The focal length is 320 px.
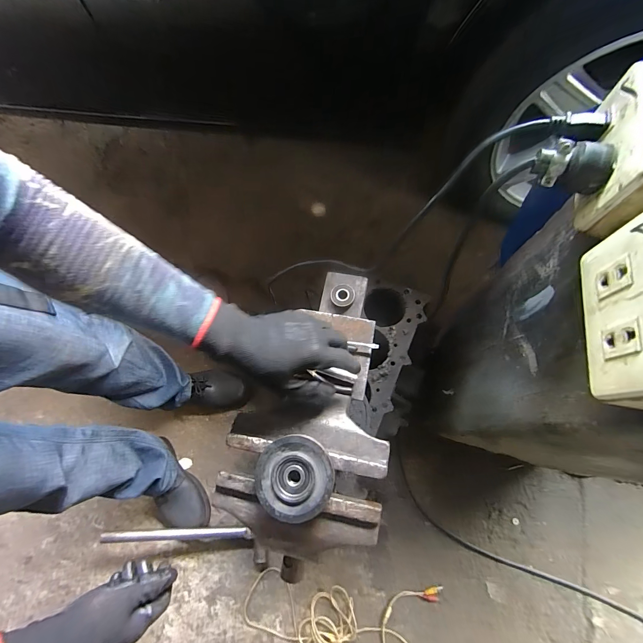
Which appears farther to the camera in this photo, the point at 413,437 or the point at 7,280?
the point at 413,437

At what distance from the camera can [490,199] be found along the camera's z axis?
1024 millimetres

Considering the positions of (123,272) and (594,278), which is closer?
(594,278)

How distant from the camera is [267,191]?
128.0cm

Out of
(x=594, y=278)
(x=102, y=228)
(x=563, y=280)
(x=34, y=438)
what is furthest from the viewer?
(x=34, y=438)

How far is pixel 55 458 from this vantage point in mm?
542

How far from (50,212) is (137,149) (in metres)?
1.501

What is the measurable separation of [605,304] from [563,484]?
0.876 meters

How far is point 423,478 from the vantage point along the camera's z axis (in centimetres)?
87.0

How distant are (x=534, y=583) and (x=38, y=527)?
1354 mm

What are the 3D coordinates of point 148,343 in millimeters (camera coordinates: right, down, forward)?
(-448, 57, 818)

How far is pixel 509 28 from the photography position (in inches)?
24.98

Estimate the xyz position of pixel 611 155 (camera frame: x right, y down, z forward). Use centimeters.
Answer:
(22.6, -13.0, 24.6)

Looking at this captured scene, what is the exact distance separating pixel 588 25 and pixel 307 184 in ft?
3.063

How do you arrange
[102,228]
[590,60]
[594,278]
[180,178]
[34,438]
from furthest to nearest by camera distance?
[180,178], [590,60], [34,438], [102,228], [594,278]

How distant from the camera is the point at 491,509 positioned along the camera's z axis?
2.767 ft

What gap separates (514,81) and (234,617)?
1435 millimetres

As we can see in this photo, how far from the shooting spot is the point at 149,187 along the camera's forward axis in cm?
141.4

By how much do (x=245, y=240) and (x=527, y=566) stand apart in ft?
4.375

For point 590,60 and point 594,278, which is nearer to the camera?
point 594,278

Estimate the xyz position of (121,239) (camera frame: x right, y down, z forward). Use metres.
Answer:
(-0.188, -0.077, 0.297)

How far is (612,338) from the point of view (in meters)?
0.219

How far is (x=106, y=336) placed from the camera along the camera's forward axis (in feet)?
2.200
